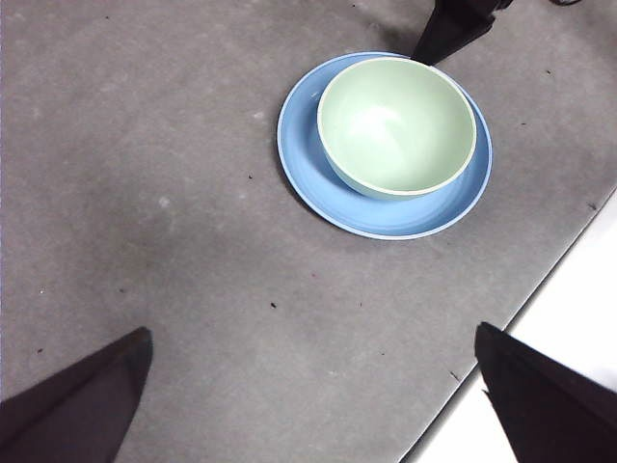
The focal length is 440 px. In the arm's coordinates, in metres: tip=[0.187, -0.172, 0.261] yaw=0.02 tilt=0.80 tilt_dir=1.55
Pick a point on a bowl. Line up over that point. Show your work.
Bowl: pixel (395, 126)
Going straight down, the gripper lands at: (308, 401)
Gap right in the picture ≈ 0.085 m
Gap up in the picture ≈ 0.248 m
Picture right, in the arm's axes = (cos(yaw), sin(yaw)) = (cos(0.02), sin(0.02)) = (1.000, 0.020)
Picture up, in the arm's axes = (-sin(yaw), cos(yaw)) = (-0.020, 1.000)
Move = gap right * picture right + gap up * picture up = 0.085 * (1.000, 0.020) + 0.248 * (-0.020, 1.000) = (0.080, 0.250) m
Target = tip + move = (0.187, -0.172) + (0.080, 0.250) = (0.267, 0.078) m
Length of the move = sqrt(0.080^2 + 0.250^2) = 0.262 m
Lined up before moving (within 0.02 m)? 0.262 >= 0.02, so no
